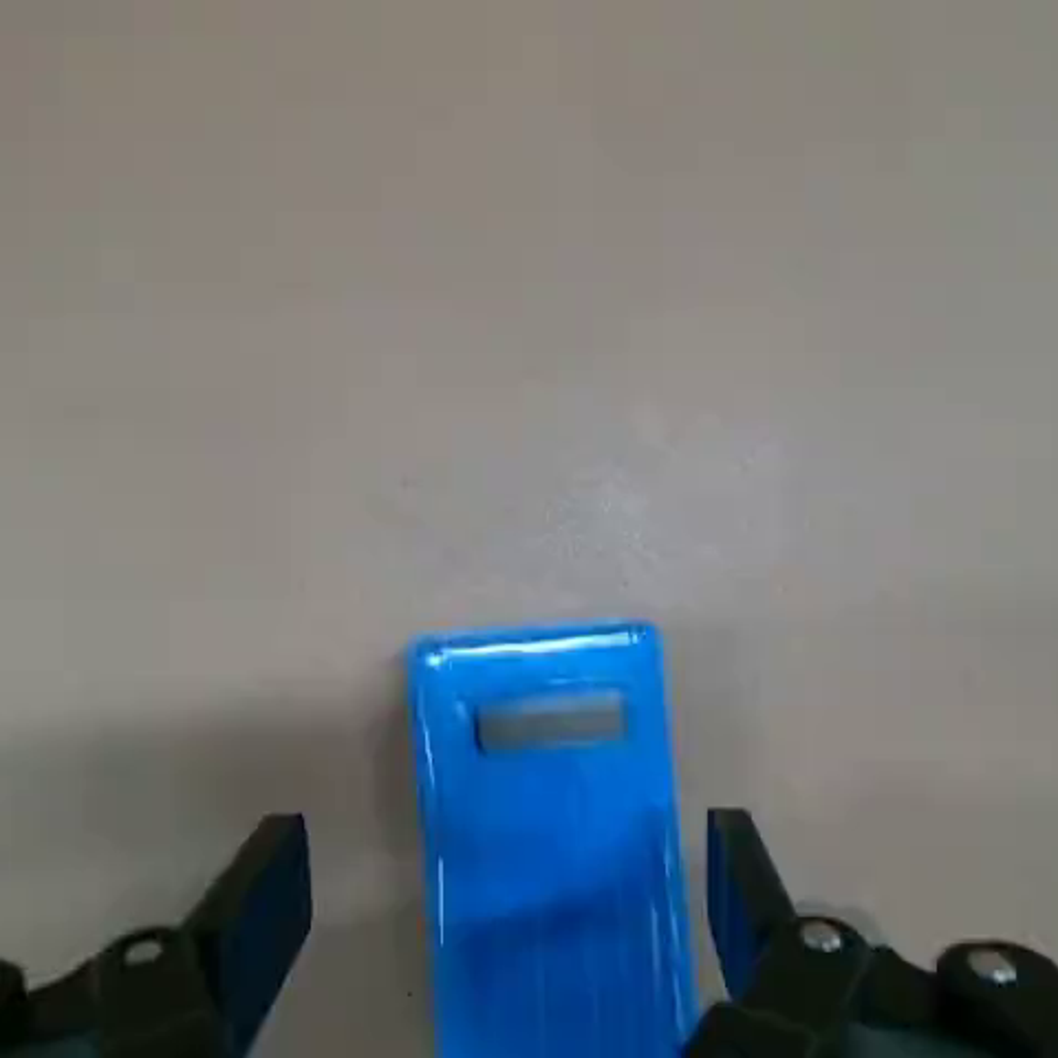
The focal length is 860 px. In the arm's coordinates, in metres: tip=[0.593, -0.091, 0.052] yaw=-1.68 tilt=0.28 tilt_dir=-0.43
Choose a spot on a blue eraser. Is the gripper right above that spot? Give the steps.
Blue eraser: pixel (554, 838)
Spot straight below the gripper: (512, 825)
Gap right in the picture ≈ 0.007 m
Gap up in the picture ≈ -0.003 m
Picture right, in the arm's axes = (cos(yaw), sin(yaw)) = (cos(-1.68), sin(-1.68)) = (-0.109, -0.994)
Picture up, in the arm's axes = (-sin(yaw), cos(yaw)) = (0.994, -0.109)
Move = gap right * picture right + gap up * picture up = 0.007 * (-0.109, -0.994) + (-0.003) * (0.994, -0.109) = (-0.004, -0.007) m
New position = tip + move = (0.593, -0.091) + (-0.004, -0.007) = (0.589, -0.098) m
Distance to move = sqrt((-0.004)^2 + (-0.007)^2) = 0.008 m
Lined up (within 0.02 m)? 0.008 < 0.02, so yes
